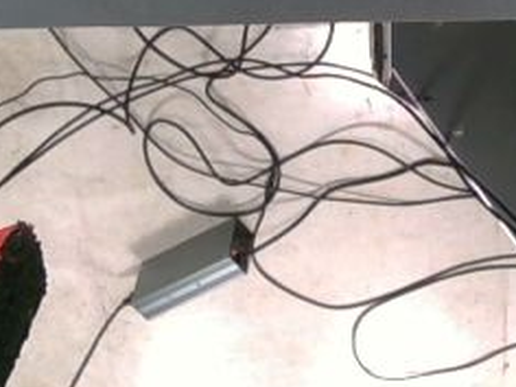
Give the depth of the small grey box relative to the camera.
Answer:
4.6 ft
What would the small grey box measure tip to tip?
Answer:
0.7 ft
